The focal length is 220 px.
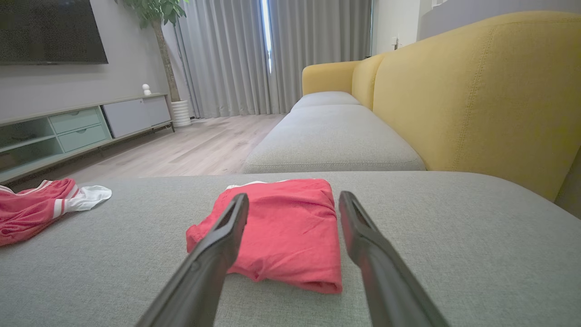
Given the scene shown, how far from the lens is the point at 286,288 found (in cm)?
22.2

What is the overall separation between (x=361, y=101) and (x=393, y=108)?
2.866 ft

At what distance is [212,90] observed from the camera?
378.5 centimetres

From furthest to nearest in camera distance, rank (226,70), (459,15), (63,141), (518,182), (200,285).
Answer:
1. (226,70)
2. (63,141)
3. (459,15)
4. (518,182)
5. (200,285)

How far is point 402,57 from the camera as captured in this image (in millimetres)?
979

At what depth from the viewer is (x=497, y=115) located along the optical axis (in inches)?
19.31

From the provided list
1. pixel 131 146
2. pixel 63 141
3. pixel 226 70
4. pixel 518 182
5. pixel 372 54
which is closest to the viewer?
pixel 518 182

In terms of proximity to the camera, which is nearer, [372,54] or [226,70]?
[372,54]

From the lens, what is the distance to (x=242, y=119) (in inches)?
138.45

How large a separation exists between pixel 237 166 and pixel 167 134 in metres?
1.842

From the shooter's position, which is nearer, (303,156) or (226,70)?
(303,156)

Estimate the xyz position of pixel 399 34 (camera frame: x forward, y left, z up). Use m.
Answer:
(1.898, -0.939, 1.271)

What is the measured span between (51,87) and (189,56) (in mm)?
2156

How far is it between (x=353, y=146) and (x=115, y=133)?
2.415 metres

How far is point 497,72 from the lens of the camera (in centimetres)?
46.2

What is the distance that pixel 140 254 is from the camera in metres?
0.278

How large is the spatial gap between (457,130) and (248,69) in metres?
3.634

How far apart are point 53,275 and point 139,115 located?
2705 mm

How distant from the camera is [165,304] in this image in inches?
2.39

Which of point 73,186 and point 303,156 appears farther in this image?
point 303,156

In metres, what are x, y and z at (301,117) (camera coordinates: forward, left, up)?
(1.128, -0.054, 0.321)

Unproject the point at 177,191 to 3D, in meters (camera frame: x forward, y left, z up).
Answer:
(0.437, 0.222, -0.020)

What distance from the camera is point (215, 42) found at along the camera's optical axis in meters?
3.476
